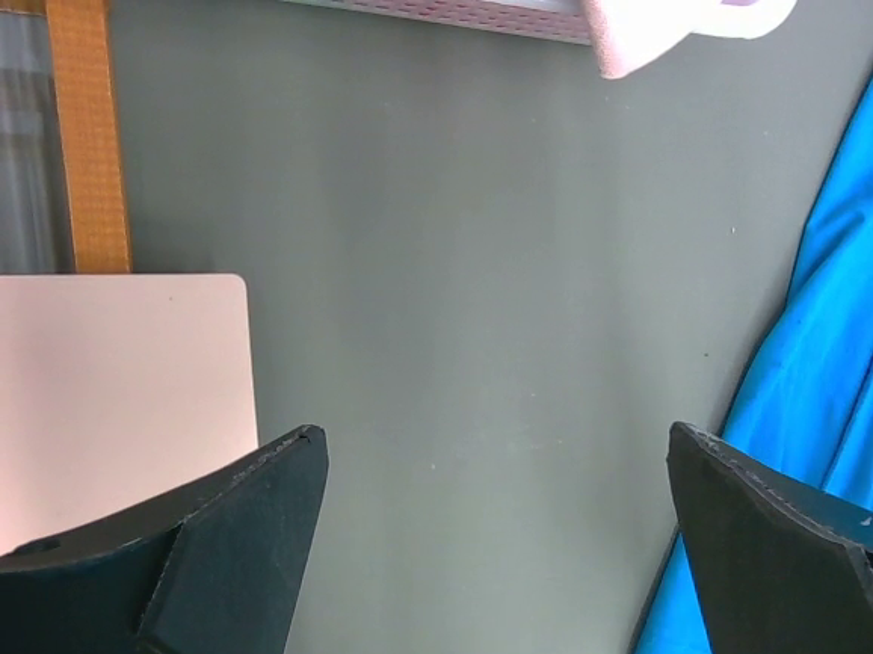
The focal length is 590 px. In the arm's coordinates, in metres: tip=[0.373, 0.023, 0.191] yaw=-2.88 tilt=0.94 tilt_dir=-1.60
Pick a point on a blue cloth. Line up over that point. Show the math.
Blue cloth: at (848, 381)
Going straight down, the gripper lands at: (380, 404)
Gap right in the picture ~ 0.336 m
Gap up in the picture ~ 0.009 m
Picture right, in the arm's axes = (cos(yaw), sin(yaw)) = (cos(-2.88), sin(-2.88)) = (-0.966, -0.259)
Picture up, in the arm's axes = (-sin(yaw), cos(yaw)) = (0.259, -0.966)
Move = gap right * picture right + gap up * picture up = 0.336 * (-0.966, -0.259) + 0.009 * (0.259, -0.966) = (-0.322, -0.096) m
Target = tip + move = (0.373, 0.023) + (-0.322, -0.096) = (0.051, -0.073) m
Length of the move = sqrt((-0.322)**2 + (-0.096)**2) = 0.336 m
Lined up before moving (within 0.02 m)? 0.336 >= 0.02, so no
